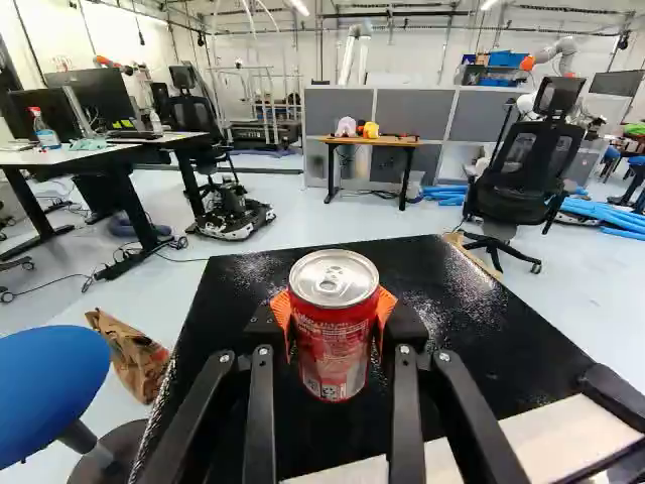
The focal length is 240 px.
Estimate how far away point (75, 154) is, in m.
1.27
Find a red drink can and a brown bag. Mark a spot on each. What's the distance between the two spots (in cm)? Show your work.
Red drink can: pixel (333, 281), depth ≈ 14.8 cm
Brown bag: pixel (139, 358), depth ≈ 85.3 cm
Difference across the image ≈ 78.1 cm
Depth difference = 85.3 − 14.8 = 70.5 cm
Distance = √(difference across the image² + depth difference²) = √(78.1² + 70.5²) = 105.2 cm
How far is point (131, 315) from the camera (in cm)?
136.2
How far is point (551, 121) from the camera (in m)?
1.20
